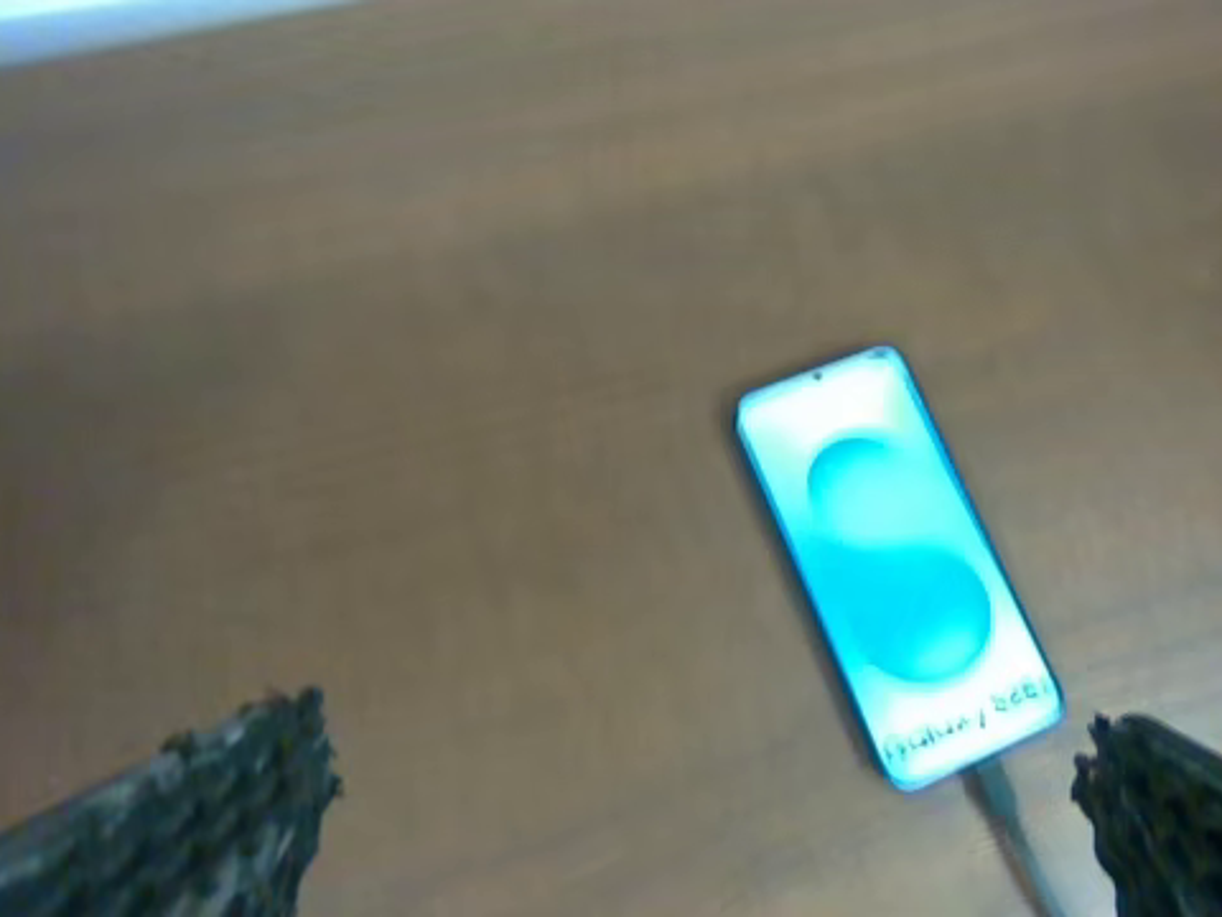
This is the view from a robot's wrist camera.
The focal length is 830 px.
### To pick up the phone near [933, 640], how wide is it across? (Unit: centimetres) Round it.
About 7 cm

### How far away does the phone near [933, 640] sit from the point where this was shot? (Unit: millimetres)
About 308 mm

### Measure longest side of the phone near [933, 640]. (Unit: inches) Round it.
About 6 in

